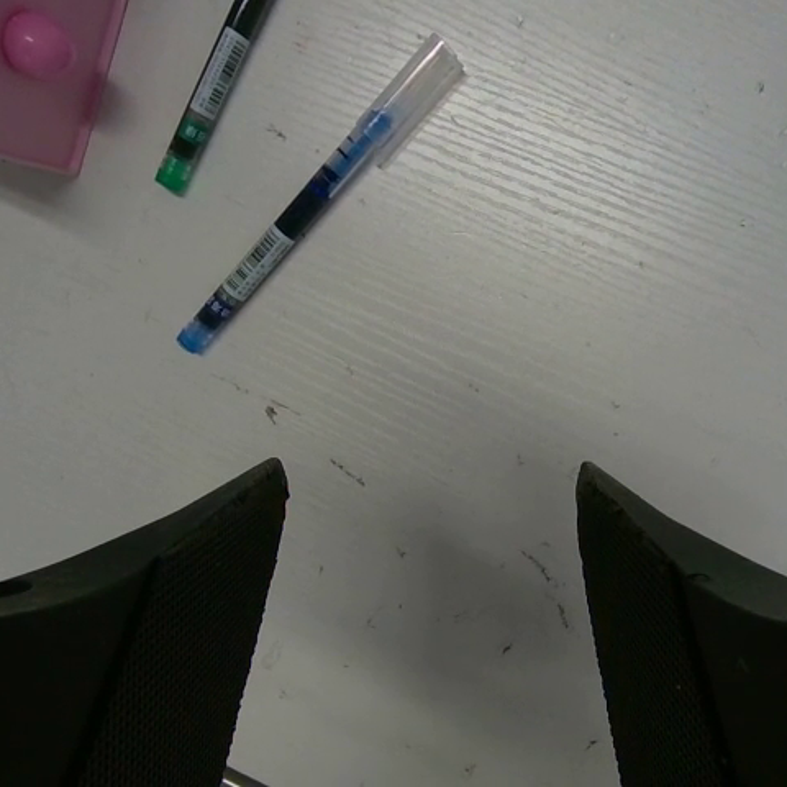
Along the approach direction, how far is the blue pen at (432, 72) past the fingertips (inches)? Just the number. 5.7
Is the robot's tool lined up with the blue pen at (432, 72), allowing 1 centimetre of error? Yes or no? No
